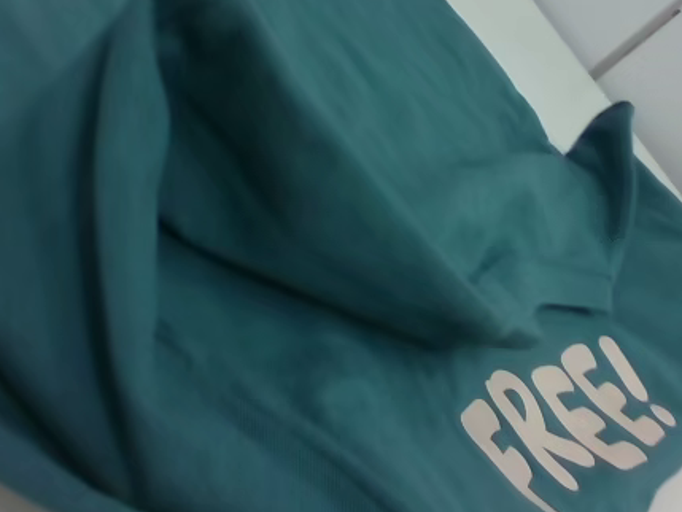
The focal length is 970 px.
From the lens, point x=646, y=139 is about 35 in away.
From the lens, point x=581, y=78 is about 34 in away.
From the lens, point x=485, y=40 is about 27 in away.
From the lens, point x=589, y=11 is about 35 in away.
